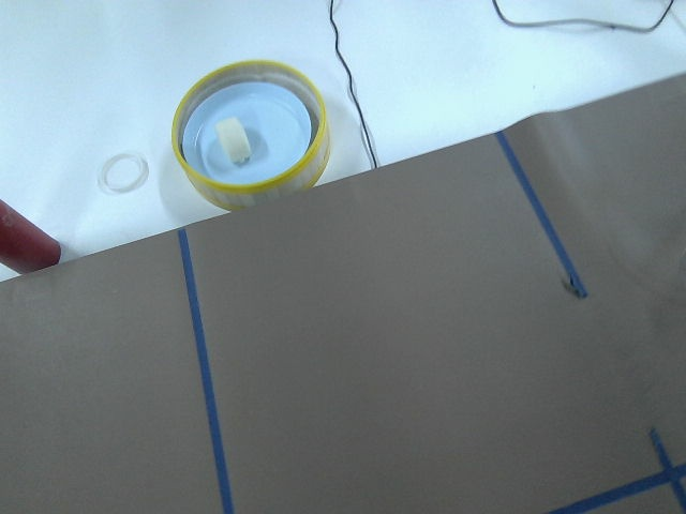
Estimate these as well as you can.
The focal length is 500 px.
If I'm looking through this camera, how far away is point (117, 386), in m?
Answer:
0.516 metres from the camera.
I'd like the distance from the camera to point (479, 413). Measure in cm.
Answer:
It's roughly 48.3 centimetres from the lens.
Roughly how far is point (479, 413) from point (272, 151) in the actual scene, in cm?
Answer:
They're about 38.2 centimetres apart.
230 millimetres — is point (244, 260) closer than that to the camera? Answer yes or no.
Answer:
no
